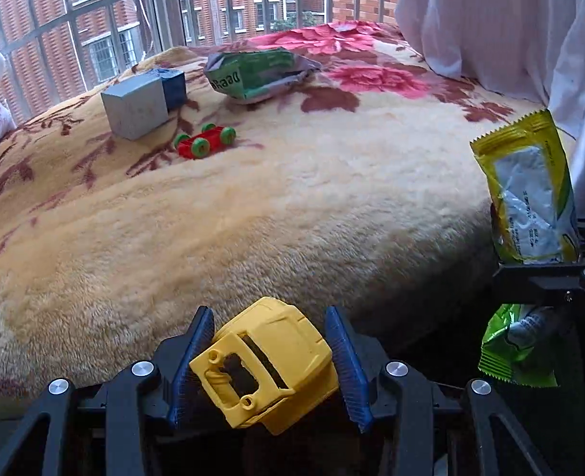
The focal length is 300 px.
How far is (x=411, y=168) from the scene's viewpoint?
9.15 inches

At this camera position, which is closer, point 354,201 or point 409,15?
point 354,201

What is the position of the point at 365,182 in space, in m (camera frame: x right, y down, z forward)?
(0.054, -0.041, 0.212)

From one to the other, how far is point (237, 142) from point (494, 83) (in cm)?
66.0

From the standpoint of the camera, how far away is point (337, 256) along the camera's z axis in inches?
7.02

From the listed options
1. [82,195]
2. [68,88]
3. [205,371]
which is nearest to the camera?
[205,371]

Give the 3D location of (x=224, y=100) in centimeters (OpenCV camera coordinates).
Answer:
(-9.3, -19.5, 37.7)

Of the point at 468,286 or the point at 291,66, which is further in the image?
the point at 291,66

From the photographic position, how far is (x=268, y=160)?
239 mm

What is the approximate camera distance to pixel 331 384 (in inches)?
3.64

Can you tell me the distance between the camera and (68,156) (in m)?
0.288

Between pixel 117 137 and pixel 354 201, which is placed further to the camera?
pixel 117 137

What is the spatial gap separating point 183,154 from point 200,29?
64.3 cm

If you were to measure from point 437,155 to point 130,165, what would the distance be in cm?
31.8

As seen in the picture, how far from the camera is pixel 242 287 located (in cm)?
16.2

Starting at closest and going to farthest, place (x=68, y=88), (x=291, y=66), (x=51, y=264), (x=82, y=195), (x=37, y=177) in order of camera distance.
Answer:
(x=51, y=264) → (x=82, y=195) → (x=37, y=177) → (x=291, y=66) → (x=68, y=88)

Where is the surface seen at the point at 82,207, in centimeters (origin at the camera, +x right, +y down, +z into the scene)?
(-18.1, -2.7, 20.7)

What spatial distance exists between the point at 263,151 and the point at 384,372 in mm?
220

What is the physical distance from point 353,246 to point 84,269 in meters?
0.178

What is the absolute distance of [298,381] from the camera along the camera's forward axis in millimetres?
83

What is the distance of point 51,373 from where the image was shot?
4.79 inches

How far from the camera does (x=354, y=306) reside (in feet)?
0.598

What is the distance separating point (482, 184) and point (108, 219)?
31.8 cm
